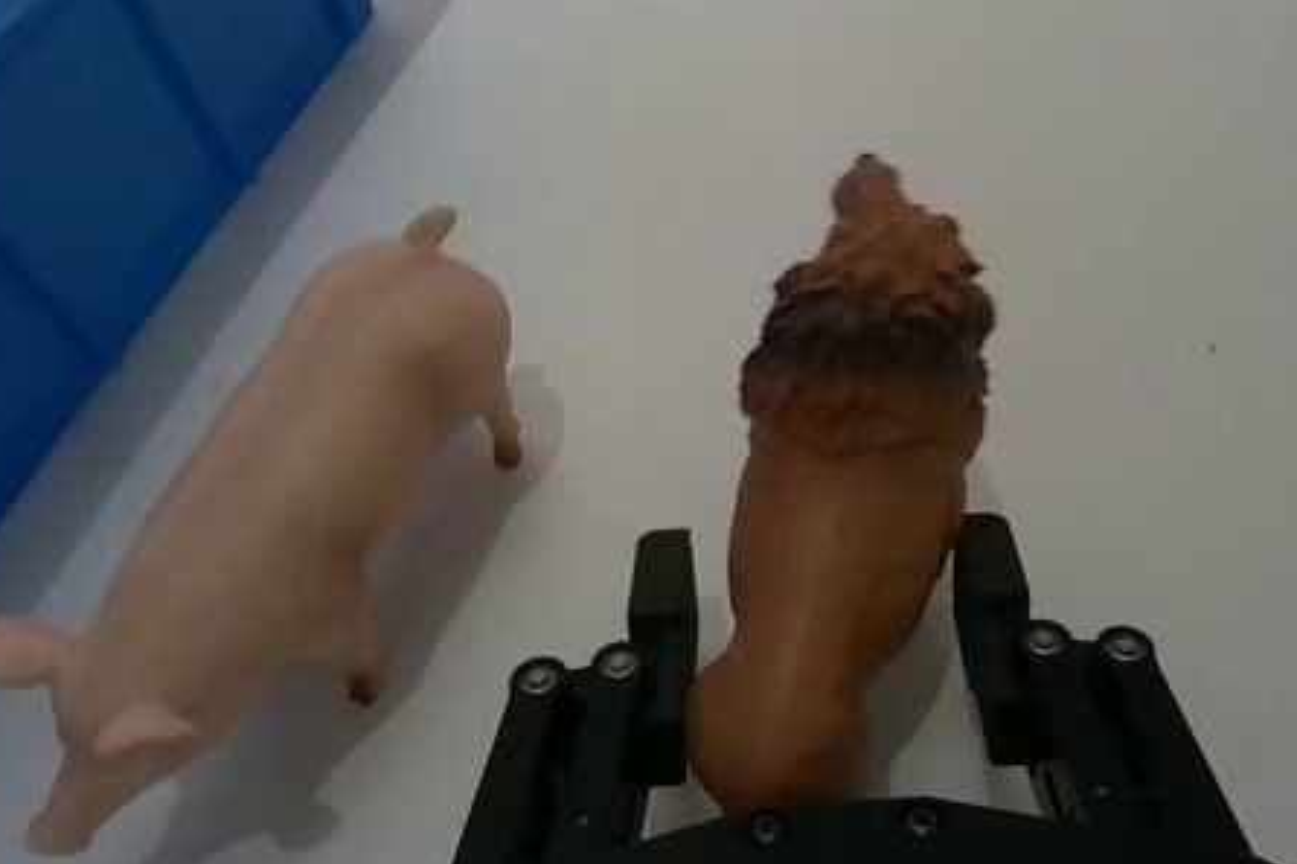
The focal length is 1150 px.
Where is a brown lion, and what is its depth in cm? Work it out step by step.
Position in the image: (847, 461)
Opposite edges: (743, 474), (964, 509)
Size in pixels = √((964 − 743)² + (509 − 474)²) = 224 px
Real size ≈ 3.0 cm
Depth = focal length × real size / size in pixels = 1150 × 3.0 / 224 = 15.4 cm
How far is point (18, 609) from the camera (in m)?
0.18
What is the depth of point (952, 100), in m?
0.26
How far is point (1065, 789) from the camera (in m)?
0.13
